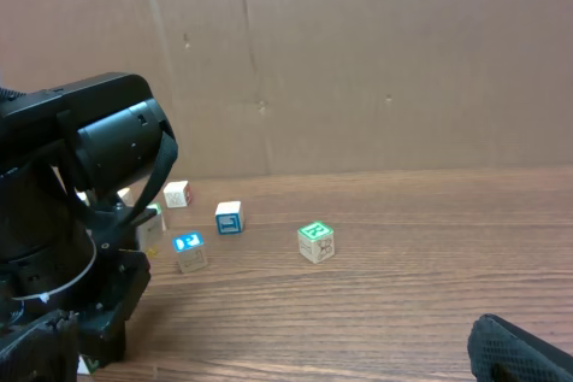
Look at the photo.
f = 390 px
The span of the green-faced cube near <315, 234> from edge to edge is 37 mm.
